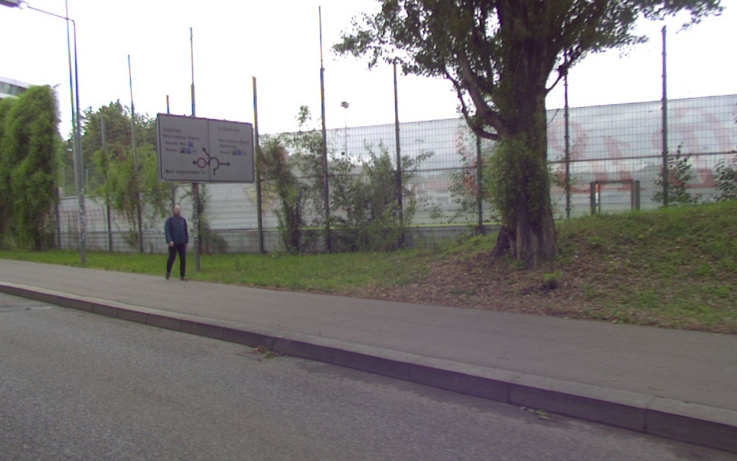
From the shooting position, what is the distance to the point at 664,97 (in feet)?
48.4

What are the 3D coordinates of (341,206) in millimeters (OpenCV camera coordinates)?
(-905, -775, 17842)

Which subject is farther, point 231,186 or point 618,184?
point 231,186

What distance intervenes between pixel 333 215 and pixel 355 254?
328 centimetres

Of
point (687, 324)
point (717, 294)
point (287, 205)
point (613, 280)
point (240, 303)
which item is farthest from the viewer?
point (287, 205)

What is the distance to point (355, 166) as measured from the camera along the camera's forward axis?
57.8ft

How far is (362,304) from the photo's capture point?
28.4 feet

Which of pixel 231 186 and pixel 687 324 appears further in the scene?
pixel 231 186

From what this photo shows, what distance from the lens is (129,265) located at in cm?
1686

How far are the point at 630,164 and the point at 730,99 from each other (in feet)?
9.45

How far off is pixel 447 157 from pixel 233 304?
965 cm

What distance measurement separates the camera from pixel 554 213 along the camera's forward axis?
382 inches

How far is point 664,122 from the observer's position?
586 inches

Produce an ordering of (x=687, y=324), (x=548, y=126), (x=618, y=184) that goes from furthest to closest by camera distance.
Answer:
(x=618, y=184)
(x=548, y=126)
(x=687, y=324)

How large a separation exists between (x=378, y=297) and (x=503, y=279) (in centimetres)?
217

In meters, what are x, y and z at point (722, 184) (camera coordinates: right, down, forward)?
(9.46, -1.21, 14.55)

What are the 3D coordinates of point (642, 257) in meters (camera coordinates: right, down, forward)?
(4.61, 0.44, 9.16)

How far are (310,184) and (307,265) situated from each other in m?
5.32

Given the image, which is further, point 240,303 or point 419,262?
point 419,262

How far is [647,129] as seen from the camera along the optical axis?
15.0m

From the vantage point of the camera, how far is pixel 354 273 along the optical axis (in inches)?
483

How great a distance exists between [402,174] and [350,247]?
2.86 metres

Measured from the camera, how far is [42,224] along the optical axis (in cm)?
2790
